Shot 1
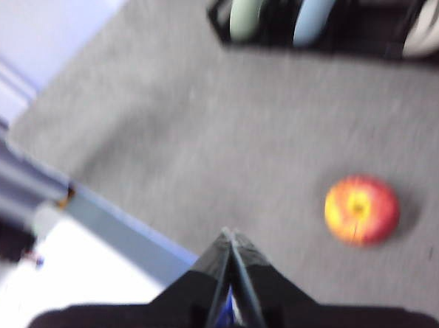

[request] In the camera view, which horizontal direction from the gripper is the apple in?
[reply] right
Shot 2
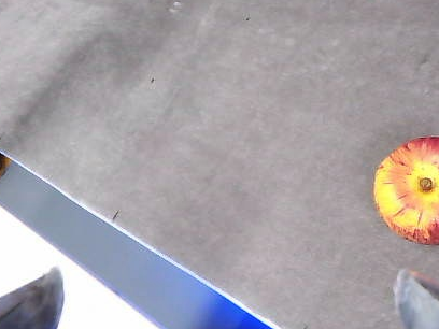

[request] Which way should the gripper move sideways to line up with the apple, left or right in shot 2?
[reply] right
